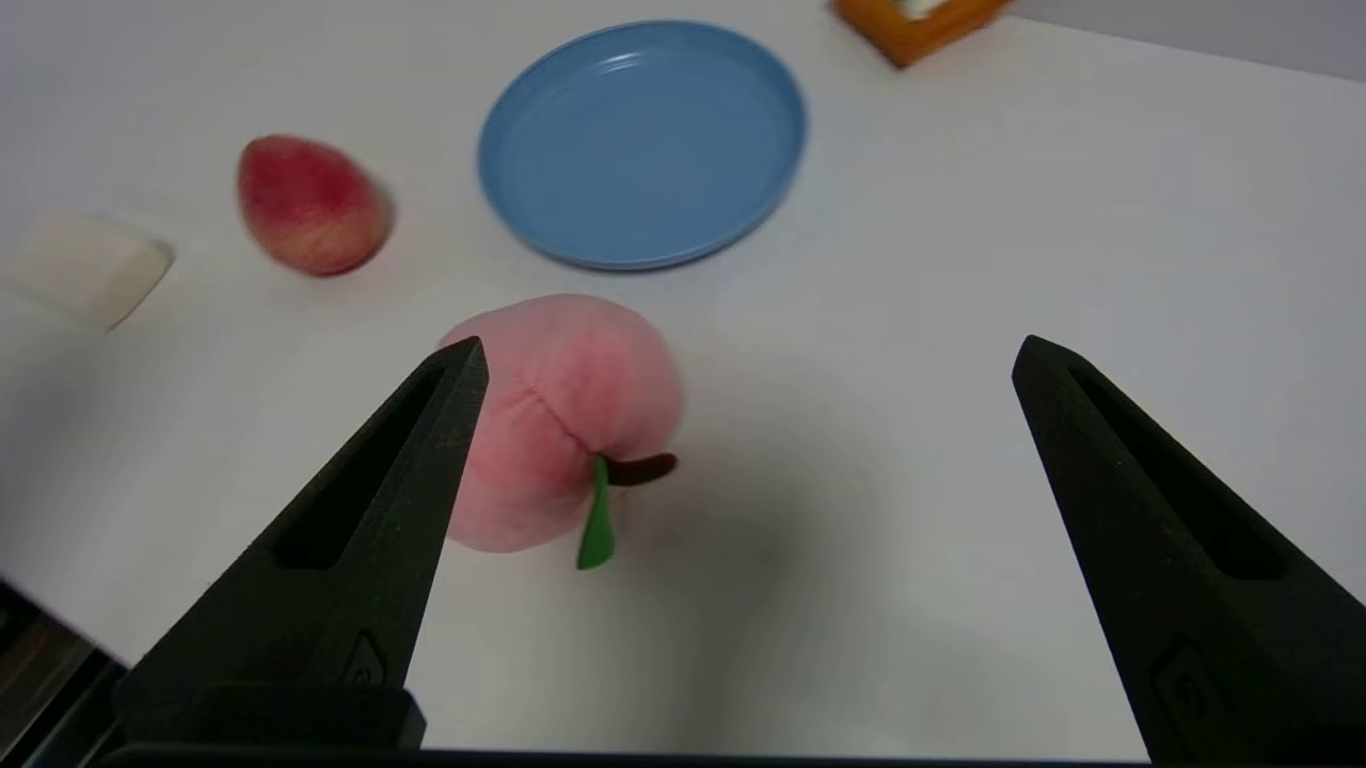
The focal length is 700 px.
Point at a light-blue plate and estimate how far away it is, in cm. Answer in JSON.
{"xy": [642, 137], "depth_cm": 43.3}
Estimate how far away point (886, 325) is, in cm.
35.8
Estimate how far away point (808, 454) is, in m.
0.331
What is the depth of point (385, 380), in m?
0.376
